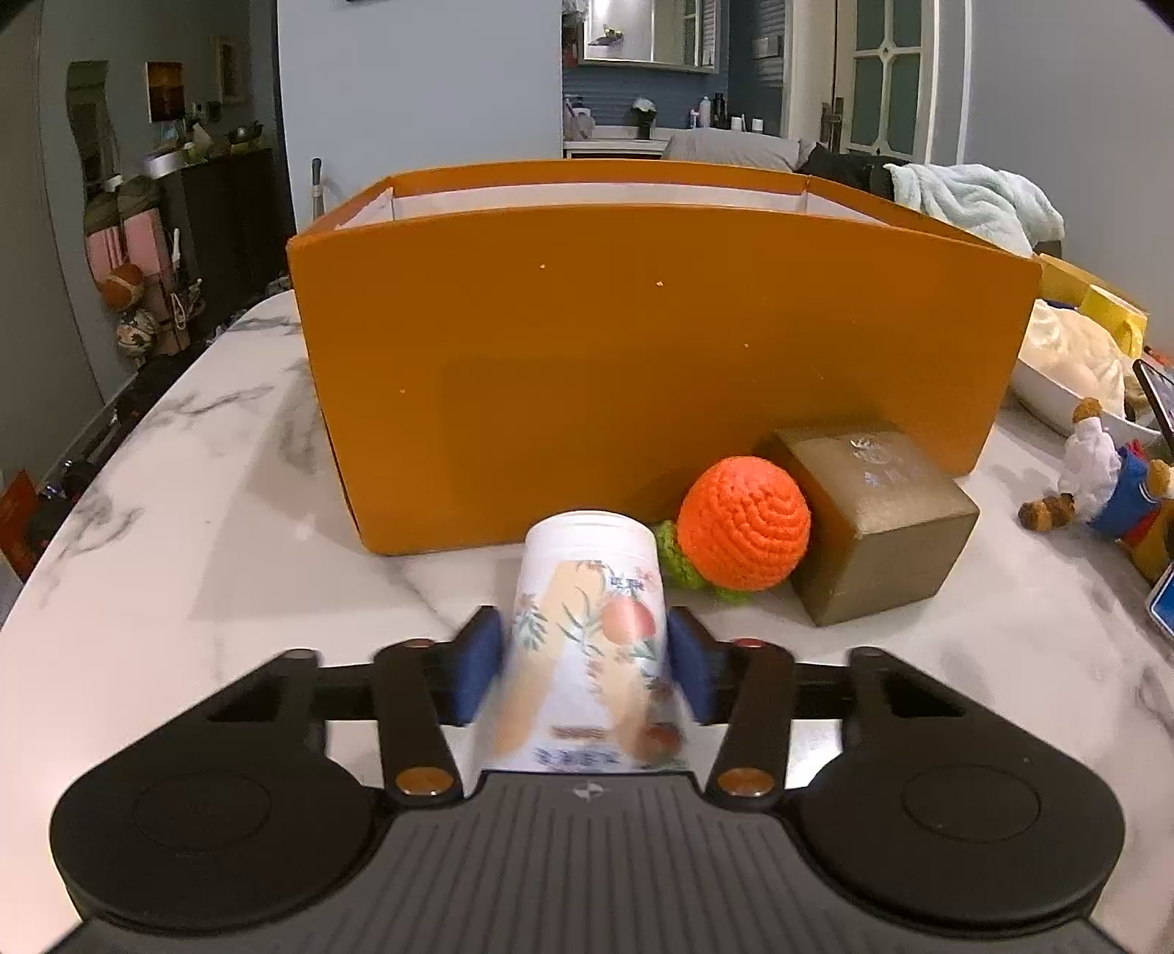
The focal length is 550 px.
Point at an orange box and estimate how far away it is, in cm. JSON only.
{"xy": [527, 343], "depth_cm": 15.0}
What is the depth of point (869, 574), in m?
0.154
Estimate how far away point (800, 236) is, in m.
0.143
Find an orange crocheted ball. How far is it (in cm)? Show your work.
Location: (743, 525)
Opposite edges: (698, 571), (792, 478)
Size in pixels = √((792 − 698)² + (571 − 478)²) = 132 px
Actual size ≈ 3.9 cm
Distance = focal length × actual size / size in pixels = 550 × 3.9 / 132 = 16.2 cm
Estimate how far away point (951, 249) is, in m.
0.152
